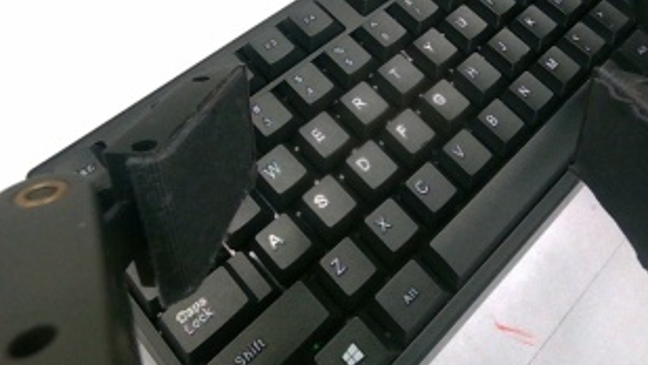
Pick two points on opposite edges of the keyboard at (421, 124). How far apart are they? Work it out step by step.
Actual span ≈ 12.4 cm
Endpoints: (288, 8), (538, 226)
Span in pixels = sqrt((538 - 288)^2 + (226 - 8)^2) = 332 px
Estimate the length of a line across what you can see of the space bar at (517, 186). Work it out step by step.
Actual span ≈ 1.6 cm
Endpoints: (500, 170), (533, 202)
Span in pixels = sqrt((533 - 500)^2 + (202 - 170)^2) = 46 px
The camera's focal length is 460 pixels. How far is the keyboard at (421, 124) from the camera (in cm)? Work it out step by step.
Depth = focal length * actual span / span in pixels = 460 * 12.4 / 332 = 17.2 cm
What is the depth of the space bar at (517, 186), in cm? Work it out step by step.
Depth = focal length * actual span / span in pixels = 460 * 1.6 / 46 = 16.0 cm
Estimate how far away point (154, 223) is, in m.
0.074
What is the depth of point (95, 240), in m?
0.062
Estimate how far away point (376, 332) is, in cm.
13.4
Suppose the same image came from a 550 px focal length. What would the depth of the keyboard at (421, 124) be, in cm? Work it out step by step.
Depth = focal length * actual span / span in pixels = 550 * 12.4 / 332 = 20.5 cm
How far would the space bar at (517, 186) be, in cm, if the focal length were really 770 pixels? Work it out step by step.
Depth = focal length * actual span / span in pixels = 770 * 1.6 / 46 = 26.8 cm
